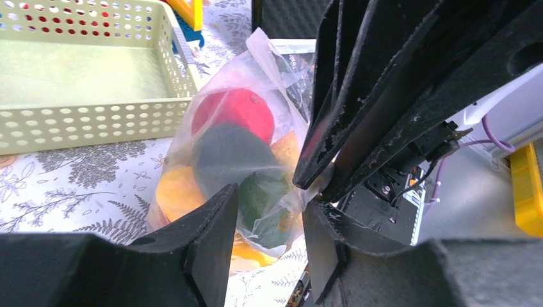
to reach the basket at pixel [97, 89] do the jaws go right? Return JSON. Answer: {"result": false}
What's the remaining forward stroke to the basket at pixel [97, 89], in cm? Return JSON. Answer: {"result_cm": 23.8}
